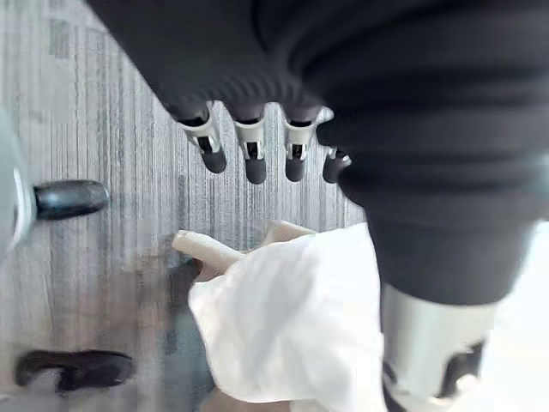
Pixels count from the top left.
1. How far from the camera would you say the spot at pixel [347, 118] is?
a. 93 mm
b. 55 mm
b. 55 mm
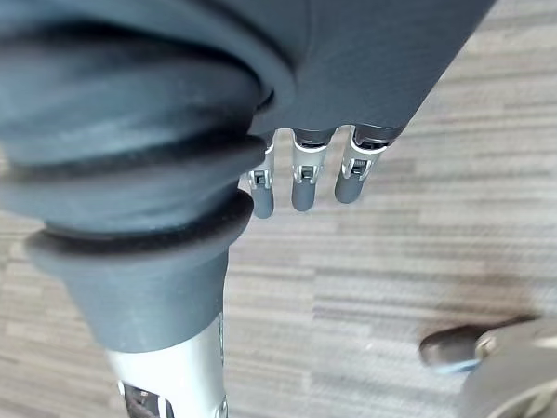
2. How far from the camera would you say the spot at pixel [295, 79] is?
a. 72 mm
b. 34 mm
a. 72 mm
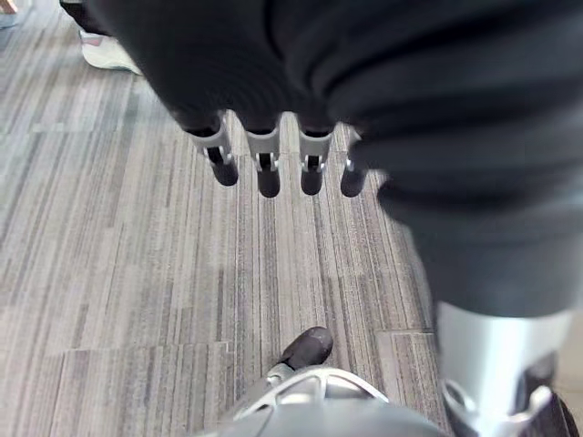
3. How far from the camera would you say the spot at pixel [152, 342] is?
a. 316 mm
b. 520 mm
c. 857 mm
b. 520 mm
